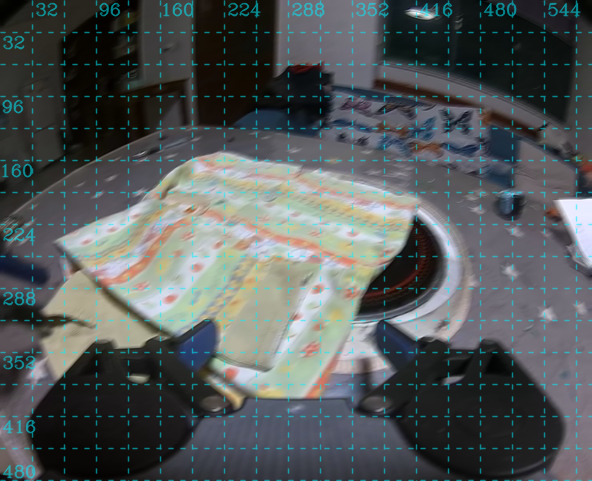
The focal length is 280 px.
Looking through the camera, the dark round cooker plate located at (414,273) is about 245 millimeters away.
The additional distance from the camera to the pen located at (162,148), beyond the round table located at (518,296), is 302 millimeters.
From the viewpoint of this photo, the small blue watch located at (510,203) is 330 millimeters away.
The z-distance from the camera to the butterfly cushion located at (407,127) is 1574 millimeters.
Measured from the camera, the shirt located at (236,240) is 251 millimeters away.
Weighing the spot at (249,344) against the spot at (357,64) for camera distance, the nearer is the spot at (249,344).
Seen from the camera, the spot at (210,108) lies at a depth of 2331 millimeters.
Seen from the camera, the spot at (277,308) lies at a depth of 187 millimeters.
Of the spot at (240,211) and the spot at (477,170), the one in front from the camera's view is the spot at (240,211).
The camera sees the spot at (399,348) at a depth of 101 millimeters.
